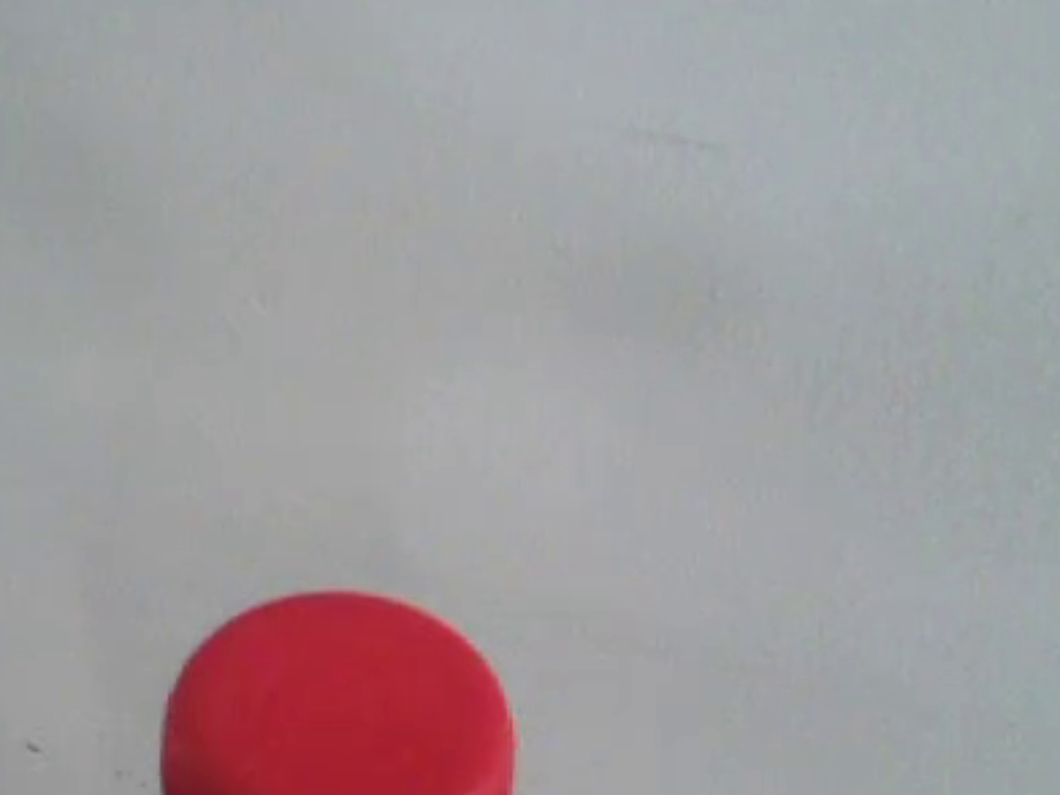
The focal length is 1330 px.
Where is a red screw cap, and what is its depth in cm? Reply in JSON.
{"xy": [337, 771], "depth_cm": 10.9}
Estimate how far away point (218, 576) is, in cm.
27.1
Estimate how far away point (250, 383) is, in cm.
23.5
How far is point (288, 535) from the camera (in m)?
0.258
